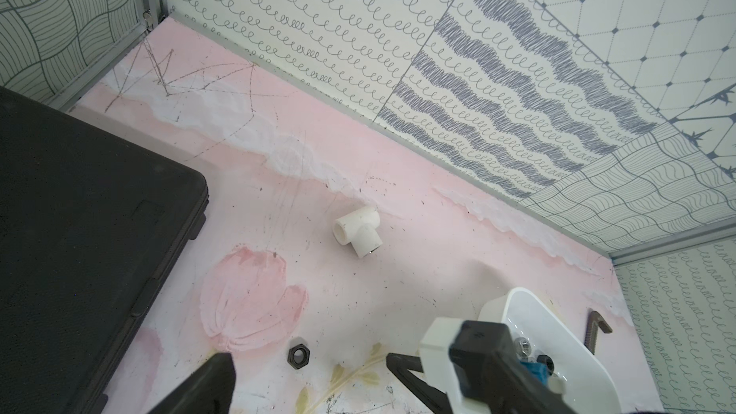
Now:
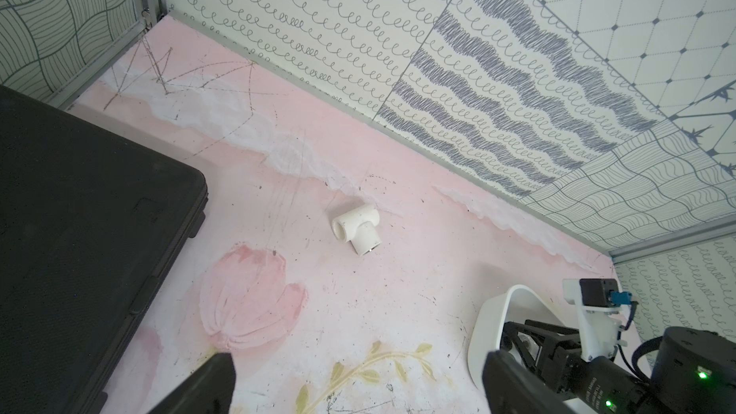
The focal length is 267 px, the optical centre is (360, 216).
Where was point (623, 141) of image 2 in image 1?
[623, 143]
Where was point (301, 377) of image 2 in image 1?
[301, 379]
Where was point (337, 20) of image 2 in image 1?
[338, 22]
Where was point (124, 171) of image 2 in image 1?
[125, 173]
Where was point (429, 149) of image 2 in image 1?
[429, 151]
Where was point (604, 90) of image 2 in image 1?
[605, 93]
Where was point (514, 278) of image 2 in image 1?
[514, 280]
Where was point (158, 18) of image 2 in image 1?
[159, 20]
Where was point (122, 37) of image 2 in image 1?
[124, 38]
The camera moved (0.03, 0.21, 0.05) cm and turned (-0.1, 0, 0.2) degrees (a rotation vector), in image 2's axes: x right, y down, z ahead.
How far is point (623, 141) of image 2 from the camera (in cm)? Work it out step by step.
In image 1: (623, 143)
Lens distortion: small
Corrected for the turn = (623, 143) rotated by (0.1, 0, -0.2) degrees = (623, 142)
Disparity in y = 142 − 141 = 1 px, too small to triangulate
Depth by eye ≈ 48.1 cm
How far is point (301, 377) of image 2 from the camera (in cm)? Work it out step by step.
In image 1: (301, 379)
Lens distortion: small, but non-square pixels can throw off triangulation
Depth by eye ≈ 27.7 cm
